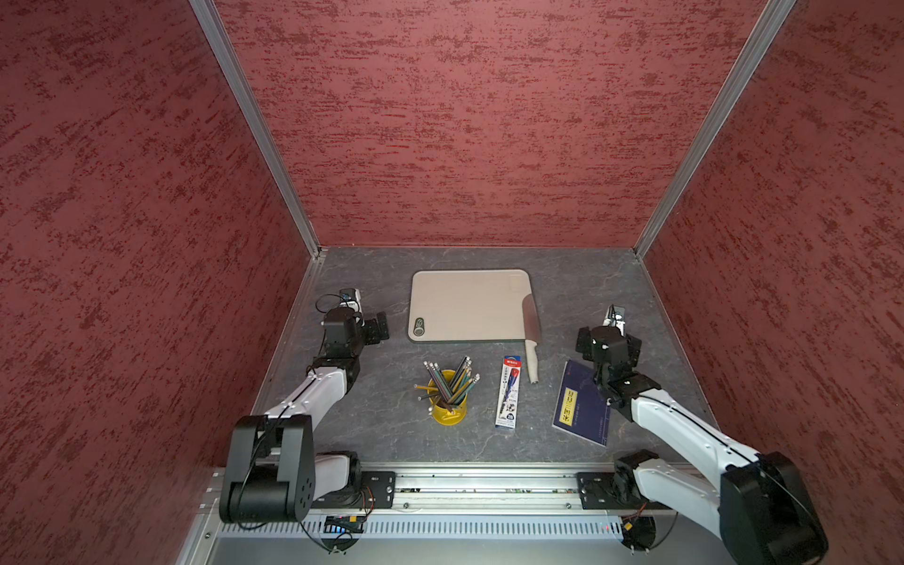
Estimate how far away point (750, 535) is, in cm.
40.6
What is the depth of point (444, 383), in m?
0.794
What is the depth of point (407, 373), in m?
0.935
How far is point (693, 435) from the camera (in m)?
0.498
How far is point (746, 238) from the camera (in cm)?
81.3
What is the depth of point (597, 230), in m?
1.211
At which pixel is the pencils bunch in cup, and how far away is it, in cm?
(448, 396), 81.6 cm
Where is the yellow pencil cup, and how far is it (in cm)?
(441, 413), 76.9 cm
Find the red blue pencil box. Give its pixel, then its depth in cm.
(510, 379), 90.7 cm
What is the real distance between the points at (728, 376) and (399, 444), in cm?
84.1
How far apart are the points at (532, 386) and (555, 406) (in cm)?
7.4
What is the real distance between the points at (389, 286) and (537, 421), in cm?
61.4
